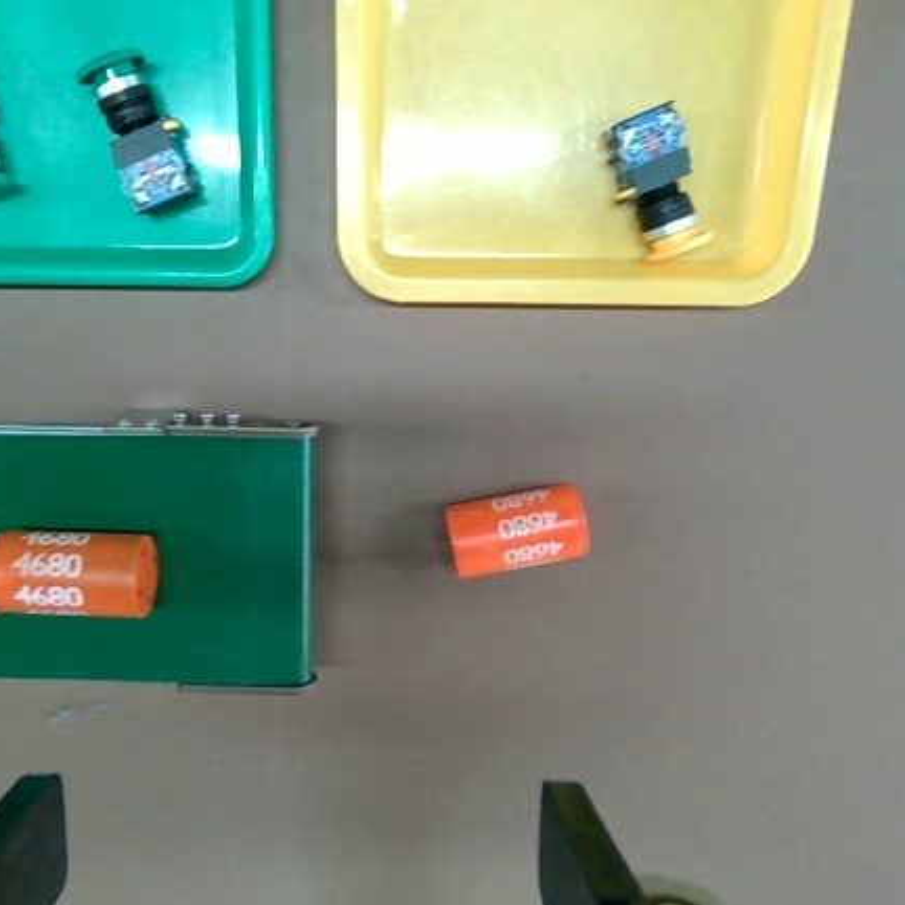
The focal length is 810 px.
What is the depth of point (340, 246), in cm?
45.3
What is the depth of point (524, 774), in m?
0.583
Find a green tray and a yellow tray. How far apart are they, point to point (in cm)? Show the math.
Green tray: at (45, 252), depth ≈ 47.2 cm
Yellow tray: at (526, 208), depth ≈ 47.0 cm
Difference in the image plane ≈ 28.2 cm
Depth difference = 47.2 - 47.0 = 0.2 cm
Straight-line distance = sqrt(difference in the image plane^2 + depth difference^2) = sqrt(28.2^2 + 0.2^2) = 28.2 cm
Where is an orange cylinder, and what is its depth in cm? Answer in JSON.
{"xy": [68, 572], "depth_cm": 43.5}
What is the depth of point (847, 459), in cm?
51.3
